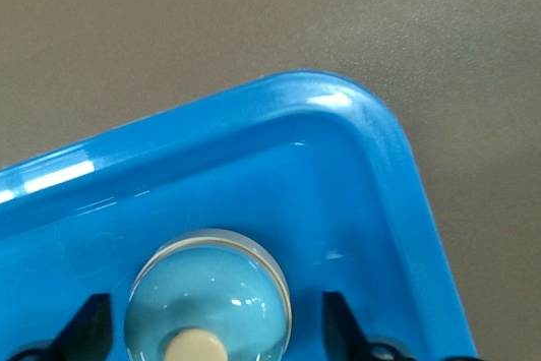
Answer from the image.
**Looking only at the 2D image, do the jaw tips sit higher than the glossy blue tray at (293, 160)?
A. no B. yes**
A.

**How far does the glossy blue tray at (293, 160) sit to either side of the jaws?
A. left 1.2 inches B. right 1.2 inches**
B.

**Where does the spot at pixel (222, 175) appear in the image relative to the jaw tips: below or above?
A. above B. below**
A.

